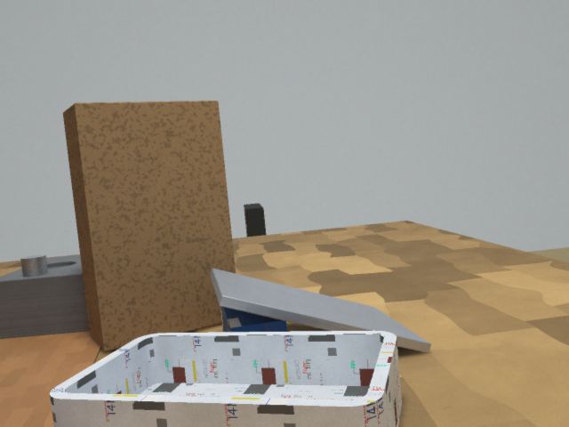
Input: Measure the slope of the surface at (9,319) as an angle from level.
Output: about 90°
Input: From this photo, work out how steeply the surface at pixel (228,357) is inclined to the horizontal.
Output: about 90°
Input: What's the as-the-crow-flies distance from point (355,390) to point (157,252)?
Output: about 19.5 cm
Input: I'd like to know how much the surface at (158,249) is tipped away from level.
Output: about 90°
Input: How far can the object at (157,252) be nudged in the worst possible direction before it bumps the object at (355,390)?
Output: about 9.3 cm
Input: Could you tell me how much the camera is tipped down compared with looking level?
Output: about 4°
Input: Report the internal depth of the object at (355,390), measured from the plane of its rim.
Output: about 2.6 cm
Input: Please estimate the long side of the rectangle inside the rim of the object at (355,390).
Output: about 13.0 cm
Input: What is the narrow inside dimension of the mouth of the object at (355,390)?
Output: about 7.7 cm
